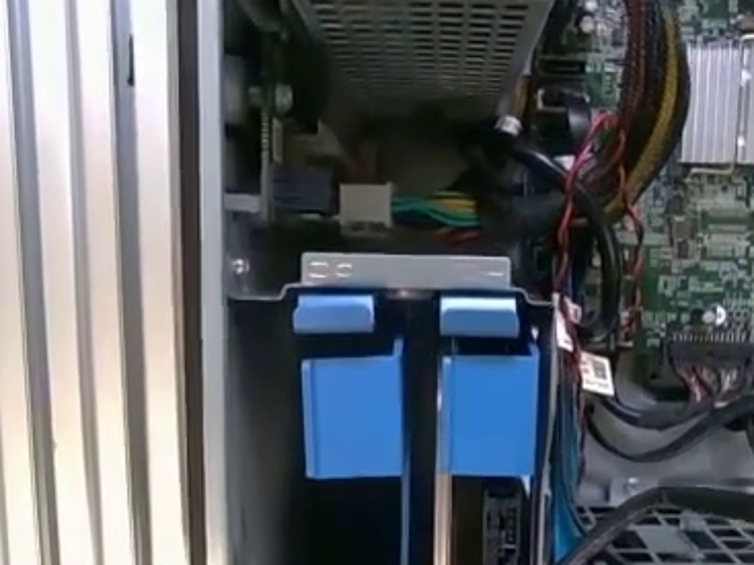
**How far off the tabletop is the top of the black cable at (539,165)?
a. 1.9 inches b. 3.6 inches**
b

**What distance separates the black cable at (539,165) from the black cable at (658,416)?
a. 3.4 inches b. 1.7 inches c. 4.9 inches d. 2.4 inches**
c

